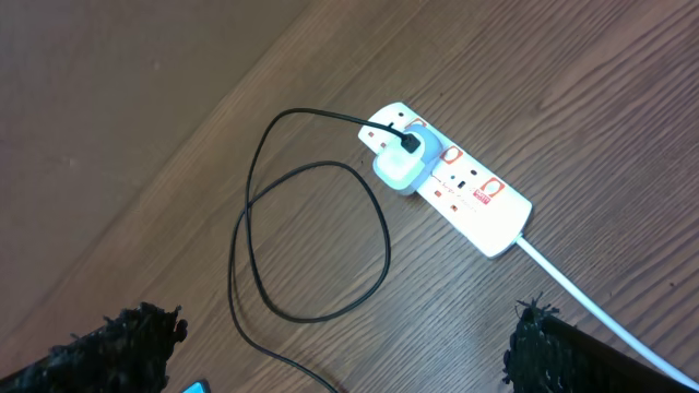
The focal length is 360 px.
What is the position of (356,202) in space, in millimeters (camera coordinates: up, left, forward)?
(-9, -13, 433)

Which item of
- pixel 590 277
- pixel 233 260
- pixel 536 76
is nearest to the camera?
pixel 590 277

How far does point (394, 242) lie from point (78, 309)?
570 millimetres

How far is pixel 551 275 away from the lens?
1.075ft

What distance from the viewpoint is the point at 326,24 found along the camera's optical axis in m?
0.53

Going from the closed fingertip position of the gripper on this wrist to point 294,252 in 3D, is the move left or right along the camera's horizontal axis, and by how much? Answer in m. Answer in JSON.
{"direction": "left", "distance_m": 0.066}

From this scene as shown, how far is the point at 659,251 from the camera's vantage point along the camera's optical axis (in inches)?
11.75

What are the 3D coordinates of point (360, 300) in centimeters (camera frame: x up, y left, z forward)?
(-11.9, -1.7, 39.8)

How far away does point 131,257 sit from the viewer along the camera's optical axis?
0.58 m

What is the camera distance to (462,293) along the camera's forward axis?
0.36 metres

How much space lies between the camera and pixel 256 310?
0.45m

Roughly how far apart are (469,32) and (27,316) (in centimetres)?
88.6

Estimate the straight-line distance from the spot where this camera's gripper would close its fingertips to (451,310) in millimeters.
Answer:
294

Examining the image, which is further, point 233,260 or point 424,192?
point 233,260

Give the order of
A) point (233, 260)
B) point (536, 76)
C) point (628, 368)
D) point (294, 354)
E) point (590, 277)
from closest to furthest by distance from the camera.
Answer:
point (628, 368), point (590, 277), point (536, 76), point (294, 354), point (233, 260)

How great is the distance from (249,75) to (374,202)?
1.040 feet

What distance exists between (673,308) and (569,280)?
73 millimetres

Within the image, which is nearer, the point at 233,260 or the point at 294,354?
the point at 294,354

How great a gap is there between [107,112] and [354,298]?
0.43 m

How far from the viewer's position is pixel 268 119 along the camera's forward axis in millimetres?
532

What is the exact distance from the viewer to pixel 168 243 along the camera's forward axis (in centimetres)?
55.0

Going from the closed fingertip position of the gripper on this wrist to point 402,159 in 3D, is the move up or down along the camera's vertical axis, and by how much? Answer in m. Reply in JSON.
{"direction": "up", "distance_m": 0.070}

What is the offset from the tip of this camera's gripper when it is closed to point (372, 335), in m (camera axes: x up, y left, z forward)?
(-0.117, -0.029, 0.287)

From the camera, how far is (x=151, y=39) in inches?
18.43

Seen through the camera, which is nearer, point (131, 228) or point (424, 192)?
point (424, 192)

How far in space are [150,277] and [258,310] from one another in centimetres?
21.7

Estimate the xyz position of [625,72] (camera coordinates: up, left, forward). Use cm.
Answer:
(12.0, -27.4, 34.5)
